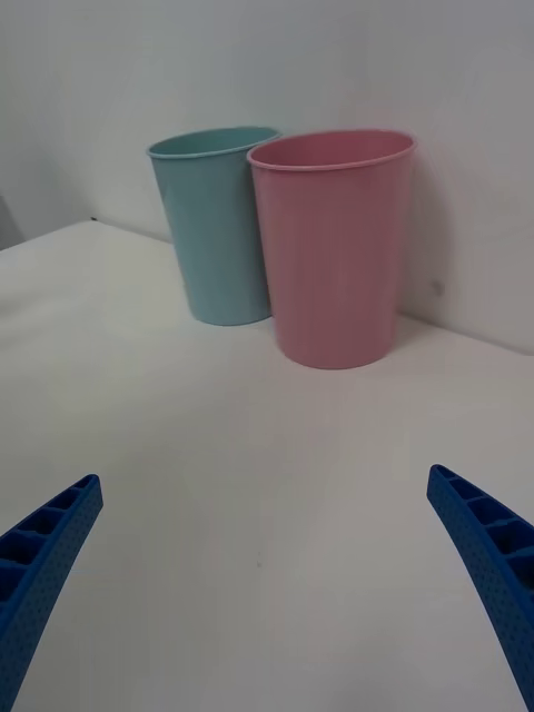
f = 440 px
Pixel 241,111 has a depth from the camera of 59 centimeters.
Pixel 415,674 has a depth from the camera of 26 centimeters.
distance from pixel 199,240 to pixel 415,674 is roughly 46 centimeters
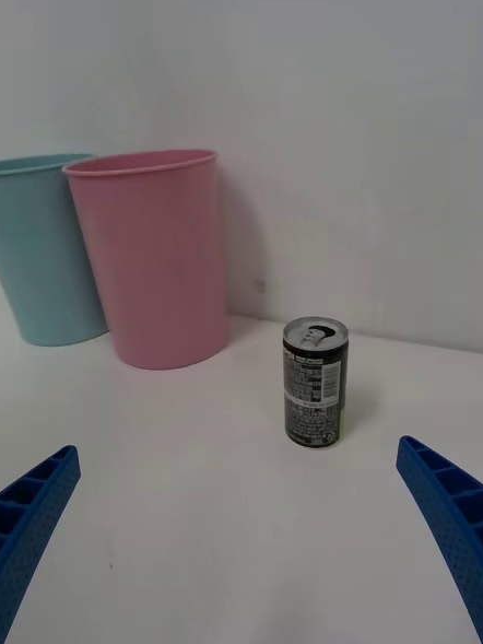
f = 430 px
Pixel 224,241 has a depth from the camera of 57 centimeters.
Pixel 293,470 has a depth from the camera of 35 centimeters.
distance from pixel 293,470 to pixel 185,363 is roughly 20 centimeters
